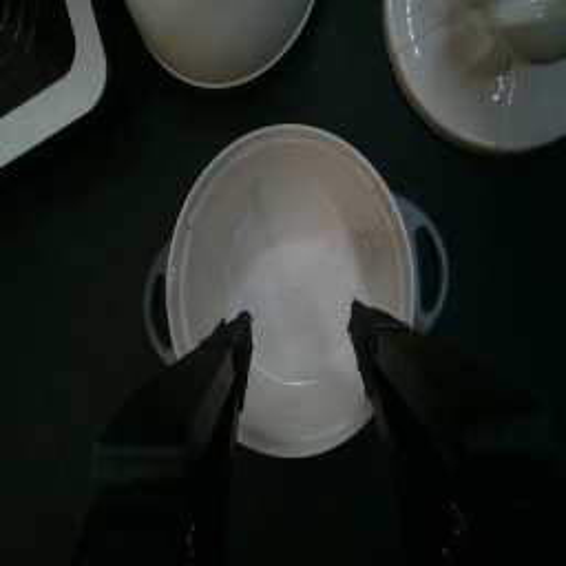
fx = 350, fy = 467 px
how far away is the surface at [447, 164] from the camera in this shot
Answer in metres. 0.182 m
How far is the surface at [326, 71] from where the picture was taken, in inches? 7.6 in
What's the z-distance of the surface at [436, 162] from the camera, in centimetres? 18.3 cm
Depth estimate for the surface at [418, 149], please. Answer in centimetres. 18.4 cm
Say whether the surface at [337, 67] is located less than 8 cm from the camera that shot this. no
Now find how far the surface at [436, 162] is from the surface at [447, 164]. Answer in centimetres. 0.6 cm
